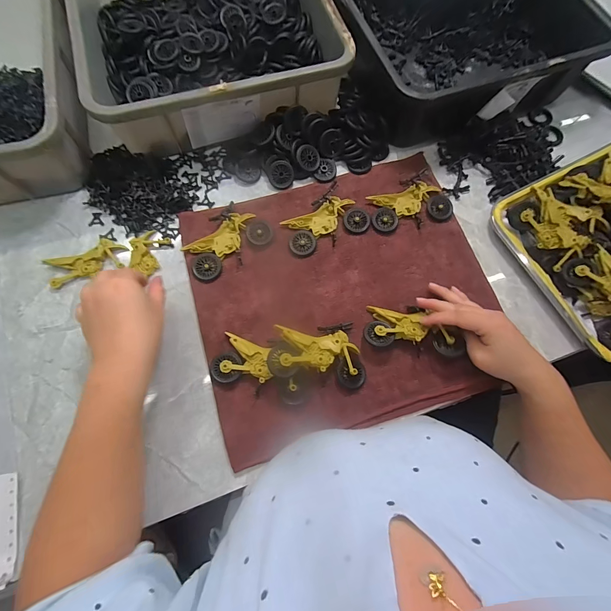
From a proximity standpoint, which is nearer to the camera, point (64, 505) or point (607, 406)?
point (64, 505)

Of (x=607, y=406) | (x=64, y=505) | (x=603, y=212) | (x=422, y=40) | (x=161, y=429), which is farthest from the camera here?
(x=607, y=406)

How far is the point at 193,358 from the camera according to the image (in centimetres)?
39.2

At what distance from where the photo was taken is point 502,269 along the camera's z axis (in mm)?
445

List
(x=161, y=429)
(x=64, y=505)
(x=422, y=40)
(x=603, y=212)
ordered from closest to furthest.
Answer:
(x=64, y=505)
(x=161, y=429)
(x=603, y=212)
(x=422, y=40)

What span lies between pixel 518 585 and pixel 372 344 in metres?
0.24

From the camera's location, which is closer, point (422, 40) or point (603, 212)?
point (603, 212)

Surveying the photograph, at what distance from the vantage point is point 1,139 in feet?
1.49

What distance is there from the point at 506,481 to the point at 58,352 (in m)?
0.50

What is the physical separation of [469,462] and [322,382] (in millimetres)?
168

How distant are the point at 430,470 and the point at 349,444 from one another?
0.240 feet

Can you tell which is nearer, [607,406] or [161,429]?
[161,429]

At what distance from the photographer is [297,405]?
0.37m

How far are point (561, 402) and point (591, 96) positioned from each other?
575 mm

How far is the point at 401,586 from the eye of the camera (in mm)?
178

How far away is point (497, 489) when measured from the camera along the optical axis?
0.25 meters

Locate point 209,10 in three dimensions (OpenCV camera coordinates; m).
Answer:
(-0.162, -0.497, 0.522)

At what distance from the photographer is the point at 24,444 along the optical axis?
0.36 m

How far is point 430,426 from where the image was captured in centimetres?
33.3

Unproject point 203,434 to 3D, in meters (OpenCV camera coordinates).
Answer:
(-0.121, 0.153, 0.367)

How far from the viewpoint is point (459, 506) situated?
230 millimetres

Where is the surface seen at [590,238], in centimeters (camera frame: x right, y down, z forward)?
(37.5, -8.8, 40.8)

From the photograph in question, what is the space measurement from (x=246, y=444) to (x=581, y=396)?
64.52 inches
